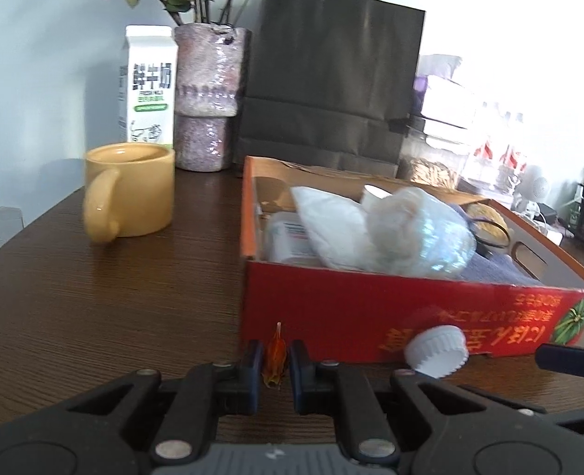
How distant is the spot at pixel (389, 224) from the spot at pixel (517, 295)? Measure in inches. About 4.3 in.
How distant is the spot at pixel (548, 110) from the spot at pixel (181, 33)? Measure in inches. About 30.0 in.
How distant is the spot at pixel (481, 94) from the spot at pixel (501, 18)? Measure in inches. About 7.4 in.
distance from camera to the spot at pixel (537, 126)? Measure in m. About 0.610 m.
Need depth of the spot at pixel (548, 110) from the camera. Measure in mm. About 592 mm.
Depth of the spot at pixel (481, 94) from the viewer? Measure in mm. About 587 mm.
